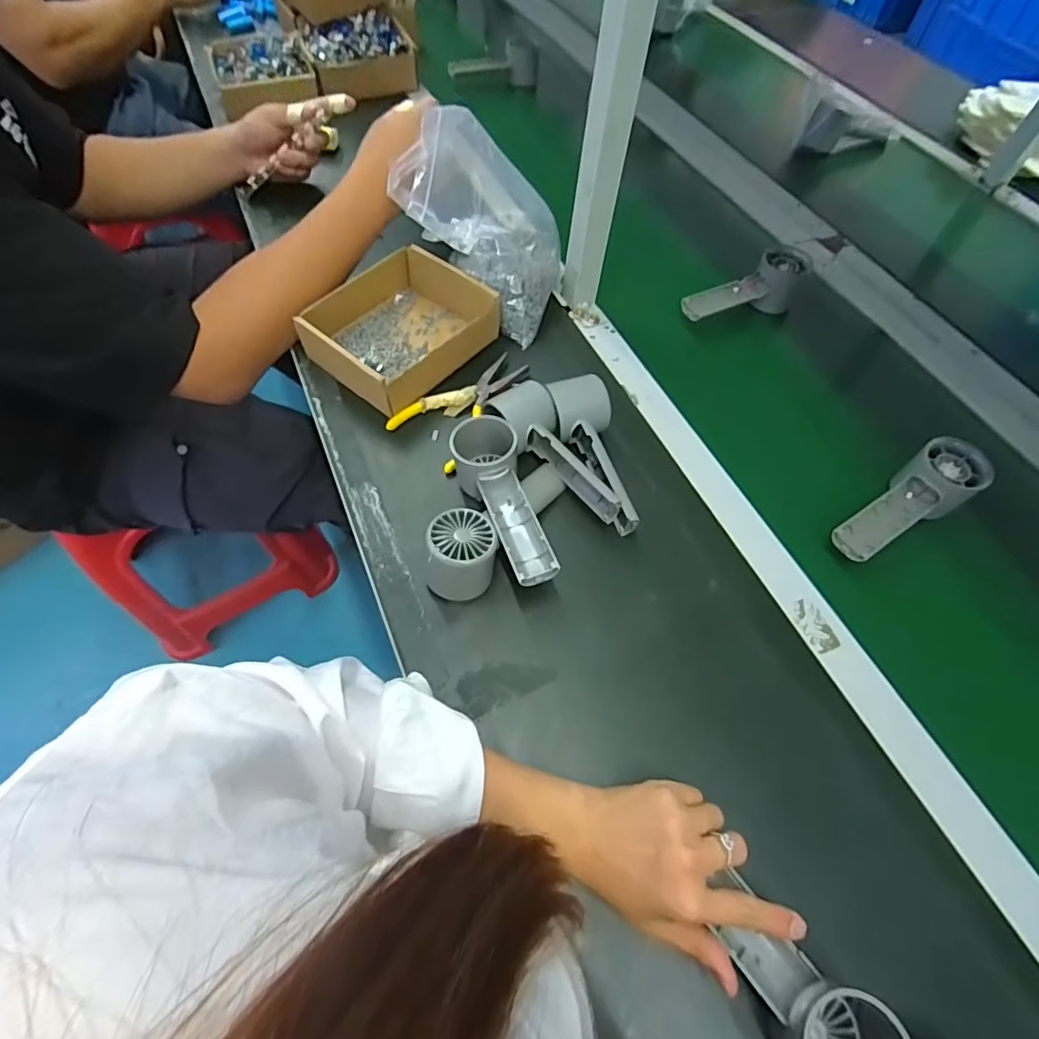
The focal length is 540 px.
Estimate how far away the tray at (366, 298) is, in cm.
57.8
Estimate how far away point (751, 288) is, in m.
0.61
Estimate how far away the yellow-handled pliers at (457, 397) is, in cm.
55.2
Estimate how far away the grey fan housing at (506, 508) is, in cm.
46.4
